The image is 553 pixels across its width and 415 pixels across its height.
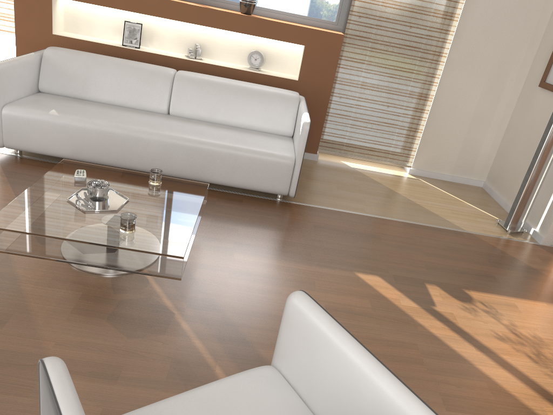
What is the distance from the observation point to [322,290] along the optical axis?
2702 millimetres

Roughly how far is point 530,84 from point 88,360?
14.4 feet

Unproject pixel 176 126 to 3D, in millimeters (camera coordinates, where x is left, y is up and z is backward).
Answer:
(765, 620, -3676)

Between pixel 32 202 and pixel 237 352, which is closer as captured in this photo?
pixel 237 352

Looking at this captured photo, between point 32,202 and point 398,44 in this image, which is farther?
point 398,44

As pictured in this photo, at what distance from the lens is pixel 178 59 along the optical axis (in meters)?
4.38

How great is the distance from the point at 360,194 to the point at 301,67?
1304 millimetres

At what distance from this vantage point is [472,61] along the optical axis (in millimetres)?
4476

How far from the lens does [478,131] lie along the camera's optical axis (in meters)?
4.76

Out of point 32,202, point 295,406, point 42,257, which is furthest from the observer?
point 32,202

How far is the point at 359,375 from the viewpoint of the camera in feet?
4.12

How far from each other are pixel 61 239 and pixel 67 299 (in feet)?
0.98

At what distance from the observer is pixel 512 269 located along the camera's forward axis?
3379 millimetres

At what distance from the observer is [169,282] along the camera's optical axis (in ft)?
8.22

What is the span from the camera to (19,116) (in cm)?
339

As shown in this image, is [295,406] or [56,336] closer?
[295,406]

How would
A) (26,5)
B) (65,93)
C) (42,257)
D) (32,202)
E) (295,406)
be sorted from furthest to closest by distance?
(26,5)
(65,93)
(32,202)
(42,257)
(295,406)

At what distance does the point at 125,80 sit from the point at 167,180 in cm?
139

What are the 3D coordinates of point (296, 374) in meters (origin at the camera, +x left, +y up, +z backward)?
(-0.06, -0.52, -1.48)

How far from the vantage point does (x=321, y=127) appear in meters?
4.64

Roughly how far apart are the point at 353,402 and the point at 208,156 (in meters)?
2.50

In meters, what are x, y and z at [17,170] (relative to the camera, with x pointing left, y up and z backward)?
(1.81, 0.26, -3.36)

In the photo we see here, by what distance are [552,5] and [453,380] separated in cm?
369
